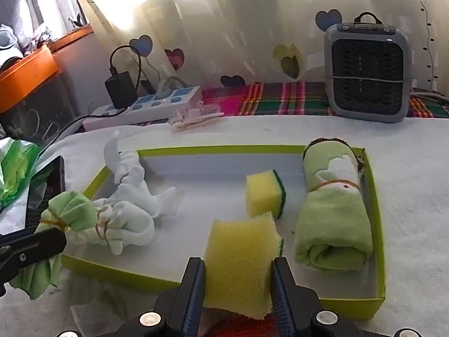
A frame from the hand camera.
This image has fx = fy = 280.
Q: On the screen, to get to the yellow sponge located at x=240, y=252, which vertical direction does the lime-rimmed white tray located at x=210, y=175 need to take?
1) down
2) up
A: 1
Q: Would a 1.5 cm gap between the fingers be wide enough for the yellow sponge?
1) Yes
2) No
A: 2
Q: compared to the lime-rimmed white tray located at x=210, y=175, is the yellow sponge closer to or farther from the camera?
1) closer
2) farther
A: 1
